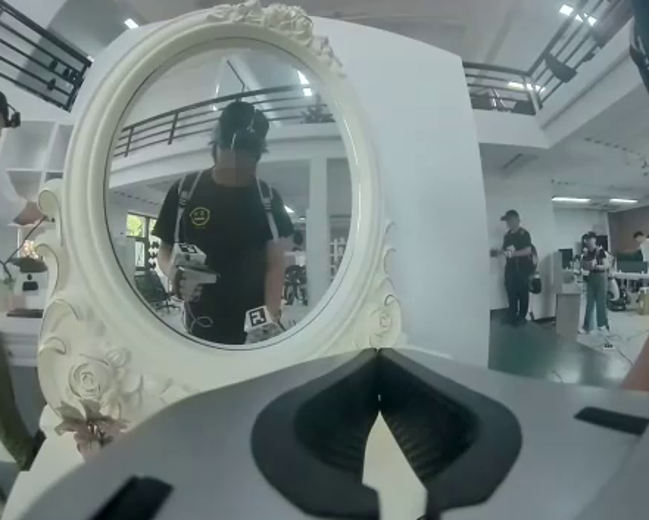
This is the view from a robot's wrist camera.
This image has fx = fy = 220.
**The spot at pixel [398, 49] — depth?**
28.9 inches

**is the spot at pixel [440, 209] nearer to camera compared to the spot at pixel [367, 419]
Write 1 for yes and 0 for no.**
0

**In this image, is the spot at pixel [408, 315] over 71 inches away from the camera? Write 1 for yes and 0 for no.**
0

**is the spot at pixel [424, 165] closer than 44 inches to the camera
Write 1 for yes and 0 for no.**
1

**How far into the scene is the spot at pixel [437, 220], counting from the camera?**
29.9 inches

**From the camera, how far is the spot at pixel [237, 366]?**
13.1 inches

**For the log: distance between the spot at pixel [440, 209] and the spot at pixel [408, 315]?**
16.7 inches

